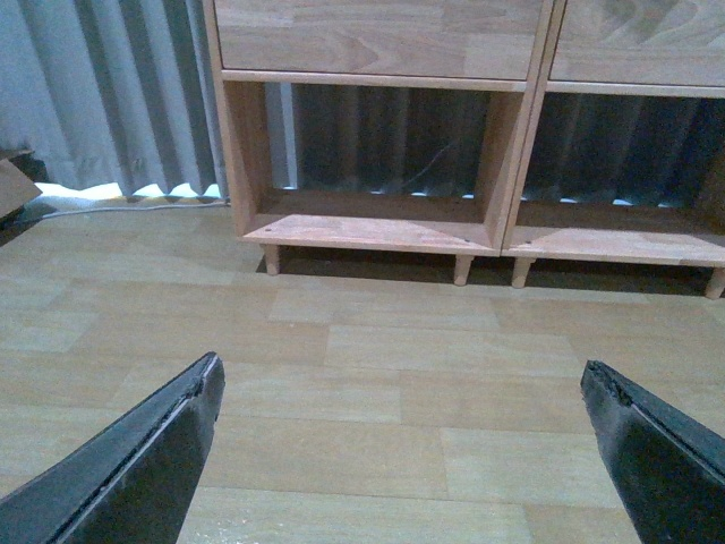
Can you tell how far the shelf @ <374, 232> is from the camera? 108 centimetres
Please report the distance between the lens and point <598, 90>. 82 centimetres
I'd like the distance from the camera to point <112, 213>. 136 centimetres
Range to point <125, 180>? 135 centimetres
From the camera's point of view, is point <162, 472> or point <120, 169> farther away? Point <120, 169>
